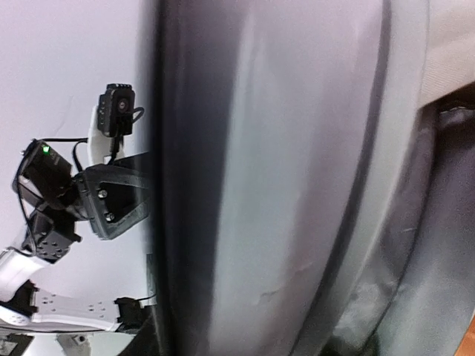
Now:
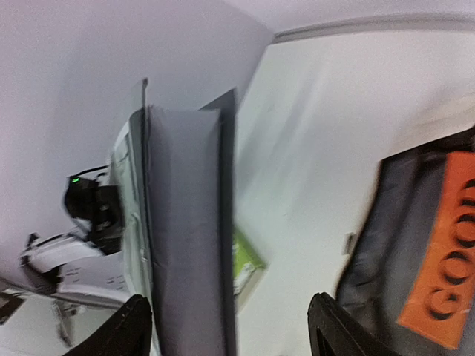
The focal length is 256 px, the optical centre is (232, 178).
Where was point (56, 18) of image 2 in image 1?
out of view
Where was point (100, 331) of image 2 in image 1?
on the gripper
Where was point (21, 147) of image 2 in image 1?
out of view
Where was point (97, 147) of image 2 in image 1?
hidden
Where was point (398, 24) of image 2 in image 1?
out of view
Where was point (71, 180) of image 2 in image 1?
moved
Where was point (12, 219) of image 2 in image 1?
out of view
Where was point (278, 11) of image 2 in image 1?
out of view
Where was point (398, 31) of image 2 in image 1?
out of view
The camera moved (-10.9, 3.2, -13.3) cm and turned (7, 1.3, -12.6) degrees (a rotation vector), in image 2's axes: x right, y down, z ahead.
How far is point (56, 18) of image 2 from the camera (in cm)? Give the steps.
Match in image 1: out of view, so can't triangulate
Estimated depth ≈ 44.0 cm
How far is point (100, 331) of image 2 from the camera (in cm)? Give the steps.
Match in image 1: it moves with the camera, so can't triangulate
Estimated depth ≈ 6.0 cm
